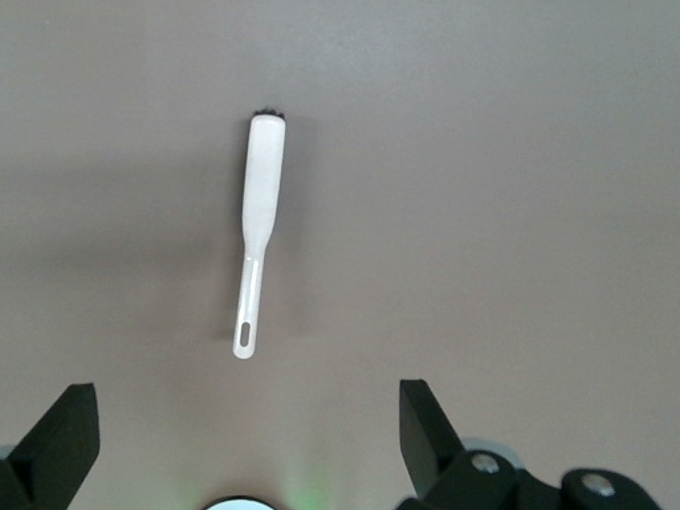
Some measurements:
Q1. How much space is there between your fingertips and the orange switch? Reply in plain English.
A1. I'd need a view that shows the orange switch, and this one doesn't.

Q2. Where in the image can you see the brush?
A2. (256,231)

